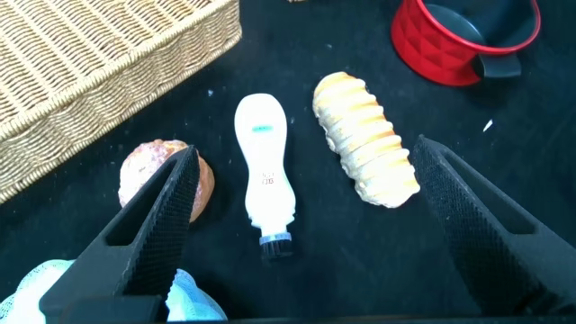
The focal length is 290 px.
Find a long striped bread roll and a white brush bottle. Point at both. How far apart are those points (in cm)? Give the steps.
Long striped bread roll: at (366, 138), depth ≈ 26.9 cm
White brush bottle: at (264, 166), depth ≈ 25.0 cm
Difference across the image ≈ 9.7 cm
Depth difference = 26.9 - 25.0 = 1.9 cm
Straight-line distance = √(difference across the image² + depth difference²) = √(9.7² + 1.9²) = 9.9 cm
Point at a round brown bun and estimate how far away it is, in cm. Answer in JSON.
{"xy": [139, 167], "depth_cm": 21.8}
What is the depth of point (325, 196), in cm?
28.0
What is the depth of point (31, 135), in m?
0.219
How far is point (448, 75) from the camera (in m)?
0.334
